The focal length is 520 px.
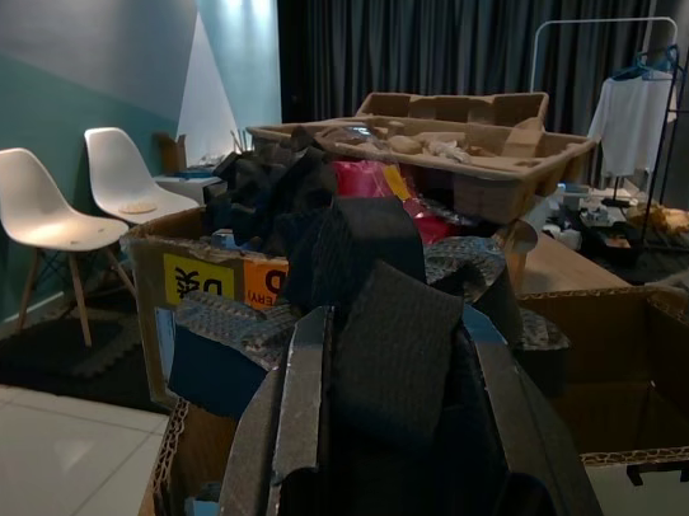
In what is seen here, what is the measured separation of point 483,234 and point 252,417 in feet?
1.28

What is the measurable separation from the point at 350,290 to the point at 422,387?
28 millimetres

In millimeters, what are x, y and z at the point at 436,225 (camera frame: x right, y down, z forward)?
(78, -28, 436)

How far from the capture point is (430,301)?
0.09 meters

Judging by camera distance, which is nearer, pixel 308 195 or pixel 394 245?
pixel 394 245

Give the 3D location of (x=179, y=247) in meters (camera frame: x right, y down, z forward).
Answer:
(-0.140, -0.010, 0.436)

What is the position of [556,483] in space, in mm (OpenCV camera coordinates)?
(27, 28, 66)

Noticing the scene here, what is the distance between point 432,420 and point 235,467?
0.03m

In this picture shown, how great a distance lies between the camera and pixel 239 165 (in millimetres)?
463

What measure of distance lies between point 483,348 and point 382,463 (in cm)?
2.4

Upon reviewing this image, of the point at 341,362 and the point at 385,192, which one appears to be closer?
the point at 341,362

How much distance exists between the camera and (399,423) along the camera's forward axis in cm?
7.9

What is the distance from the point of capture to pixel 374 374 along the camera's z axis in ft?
0.27

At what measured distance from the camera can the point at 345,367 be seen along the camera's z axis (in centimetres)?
8.4

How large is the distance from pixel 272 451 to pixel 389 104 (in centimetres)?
82.7

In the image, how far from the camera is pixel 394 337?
0.09 meters

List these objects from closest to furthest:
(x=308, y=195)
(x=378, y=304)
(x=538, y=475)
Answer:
(x=538, y=475)
(x=378, y=304)
(x=308, y=195)

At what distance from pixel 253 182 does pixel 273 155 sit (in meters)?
0.03

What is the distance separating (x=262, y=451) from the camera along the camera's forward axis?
69mm

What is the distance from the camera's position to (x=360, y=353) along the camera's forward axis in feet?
0.28

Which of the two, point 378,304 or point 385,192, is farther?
point 385,192

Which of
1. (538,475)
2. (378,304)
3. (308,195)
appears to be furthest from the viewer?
(308,195)

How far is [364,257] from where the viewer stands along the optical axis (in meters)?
0.10
